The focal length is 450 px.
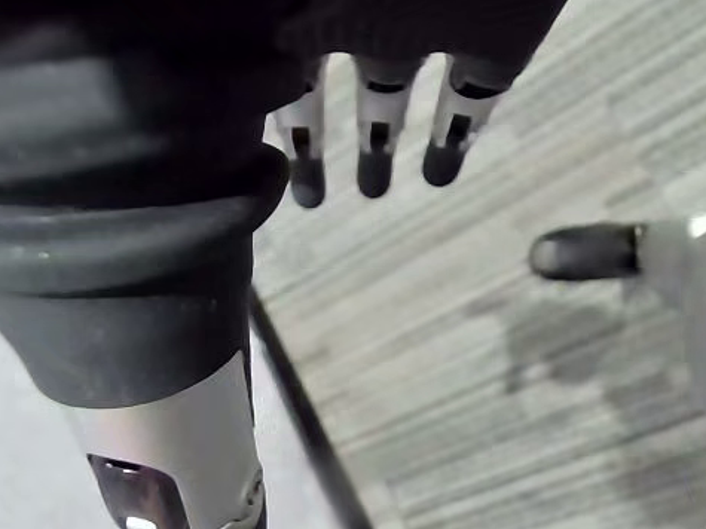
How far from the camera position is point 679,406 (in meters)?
0.484

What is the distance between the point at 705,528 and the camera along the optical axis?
1.555 feet

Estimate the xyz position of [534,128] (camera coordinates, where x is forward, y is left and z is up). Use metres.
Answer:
(0.548, -0.230, 0.172)

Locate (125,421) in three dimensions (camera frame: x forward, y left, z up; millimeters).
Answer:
(70, 34, -24)

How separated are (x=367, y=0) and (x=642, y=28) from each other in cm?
60.6

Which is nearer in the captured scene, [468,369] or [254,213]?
[254,213]

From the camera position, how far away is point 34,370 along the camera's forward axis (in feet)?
0.221

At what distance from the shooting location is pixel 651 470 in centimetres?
49.6

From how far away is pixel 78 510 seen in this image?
1.268ft

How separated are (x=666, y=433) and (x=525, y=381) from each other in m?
0.162

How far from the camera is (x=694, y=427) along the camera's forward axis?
1.568ft

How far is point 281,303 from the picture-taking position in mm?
702

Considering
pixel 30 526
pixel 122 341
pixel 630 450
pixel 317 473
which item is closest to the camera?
pixel 122 341

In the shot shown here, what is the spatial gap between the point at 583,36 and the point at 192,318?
62.3cm

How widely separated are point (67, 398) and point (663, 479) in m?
0.626

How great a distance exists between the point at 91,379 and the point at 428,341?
0.565m

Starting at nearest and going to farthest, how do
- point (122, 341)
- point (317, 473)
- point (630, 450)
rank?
point (122, 341), point (630, 450), point (317, 473)

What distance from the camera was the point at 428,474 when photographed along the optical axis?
0.608 meters

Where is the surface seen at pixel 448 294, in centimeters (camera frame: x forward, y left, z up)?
(59.3, -12.9, -4.1)

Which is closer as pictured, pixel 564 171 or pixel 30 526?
pixel 30 526

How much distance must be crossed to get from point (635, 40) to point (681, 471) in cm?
50.6

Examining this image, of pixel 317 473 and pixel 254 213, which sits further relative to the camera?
pixel 317 473

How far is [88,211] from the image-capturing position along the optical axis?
5.5 centimetres
